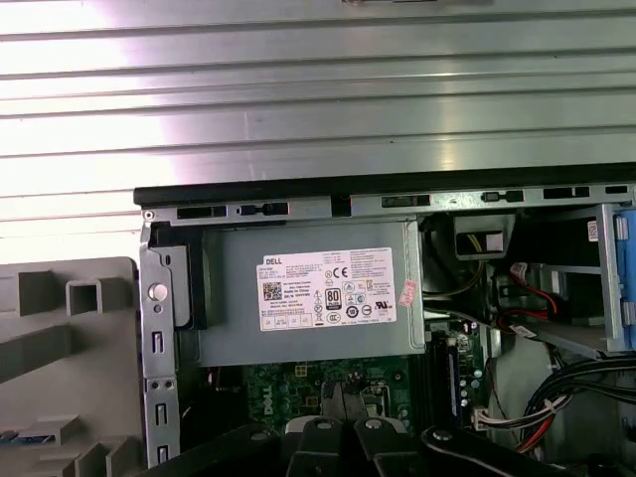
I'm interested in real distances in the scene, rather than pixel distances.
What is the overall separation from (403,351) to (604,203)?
142mm

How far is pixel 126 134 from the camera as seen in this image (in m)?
0.382

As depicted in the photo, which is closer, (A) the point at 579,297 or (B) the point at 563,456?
(A) the point at 579,297

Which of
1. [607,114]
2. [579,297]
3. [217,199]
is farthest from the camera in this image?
[607,114]

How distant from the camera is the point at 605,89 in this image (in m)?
0.392

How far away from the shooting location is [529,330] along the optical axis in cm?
28.9

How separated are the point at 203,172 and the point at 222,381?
19.7 cm

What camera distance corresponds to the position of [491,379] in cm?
36.9

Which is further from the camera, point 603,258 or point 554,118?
point 554,118

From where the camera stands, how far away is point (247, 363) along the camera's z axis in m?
0.222

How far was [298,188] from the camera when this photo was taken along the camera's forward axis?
8.45 inches

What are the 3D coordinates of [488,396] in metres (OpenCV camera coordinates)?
(0.161, 0.143, 0.367)

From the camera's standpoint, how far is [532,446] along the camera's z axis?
0.316 meters

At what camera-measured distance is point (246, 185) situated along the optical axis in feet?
0.705

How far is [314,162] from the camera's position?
386mm

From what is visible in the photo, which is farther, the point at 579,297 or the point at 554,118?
the point at 554,118

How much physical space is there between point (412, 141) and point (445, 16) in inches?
5.18

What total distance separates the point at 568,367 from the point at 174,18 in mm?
476

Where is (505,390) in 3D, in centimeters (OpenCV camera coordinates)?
(18.2, 14.1, 37.8)

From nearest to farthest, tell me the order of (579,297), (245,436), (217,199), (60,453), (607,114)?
1. (245,436)
2. (217,199)
3. (579,297)
4. (60,453)
5. (607,114)

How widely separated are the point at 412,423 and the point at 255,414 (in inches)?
5.72

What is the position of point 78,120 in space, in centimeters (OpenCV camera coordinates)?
(-23.4, -12.1, 38.2)

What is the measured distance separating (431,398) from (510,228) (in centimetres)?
20.0
